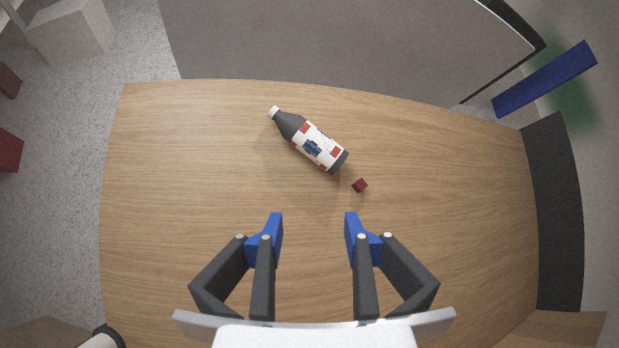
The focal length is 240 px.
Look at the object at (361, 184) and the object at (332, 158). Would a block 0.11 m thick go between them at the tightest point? No
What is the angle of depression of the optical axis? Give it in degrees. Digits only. 70
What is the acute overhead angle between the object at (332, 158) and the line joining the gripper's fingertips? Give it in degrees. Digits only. 36
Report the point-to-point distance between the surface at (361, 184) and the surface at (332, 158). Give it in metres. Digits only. 0.10
